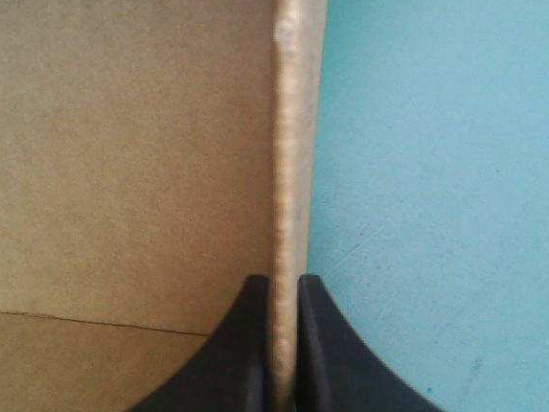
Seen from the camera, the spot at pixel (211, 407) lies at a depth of 7 centimeters.
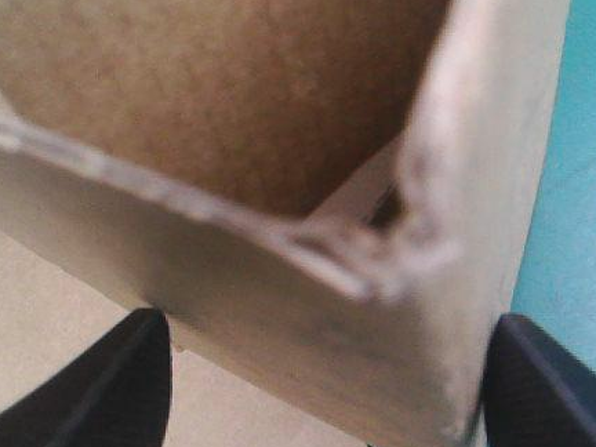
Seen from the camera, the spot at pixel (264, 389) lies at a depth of 23 centimeters.
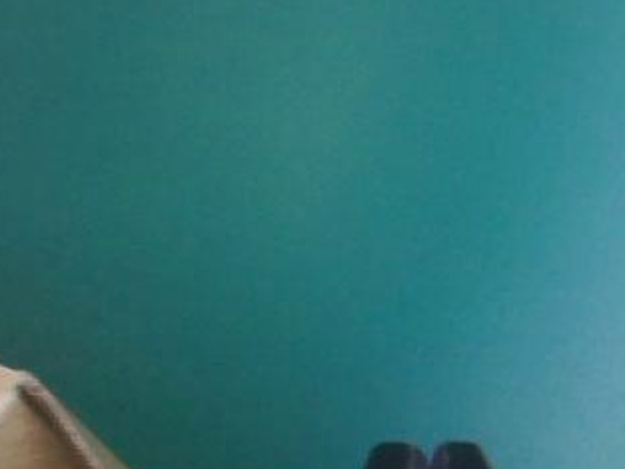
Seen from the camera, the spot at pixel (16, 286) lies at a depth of 44 centimeters.
